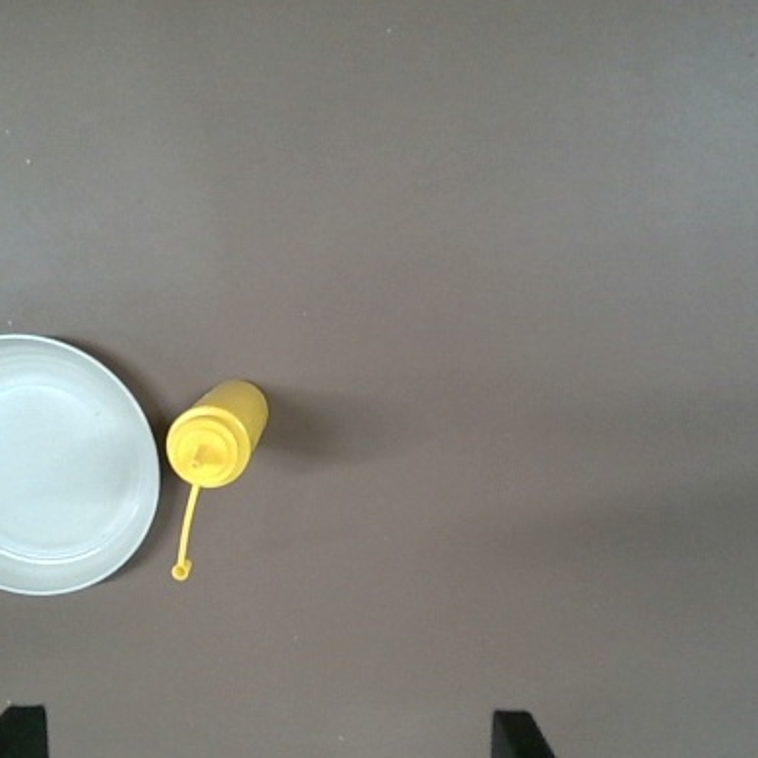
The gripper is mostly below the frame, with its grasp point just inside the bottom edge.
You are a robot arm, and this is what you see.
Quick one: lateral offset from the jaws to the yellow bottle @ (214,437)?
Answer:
48 mm left
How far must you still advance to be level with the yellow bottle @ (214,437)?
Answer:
261 mm
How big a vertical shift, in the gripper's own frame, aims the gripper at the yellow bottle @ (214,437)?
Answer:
38 mm up
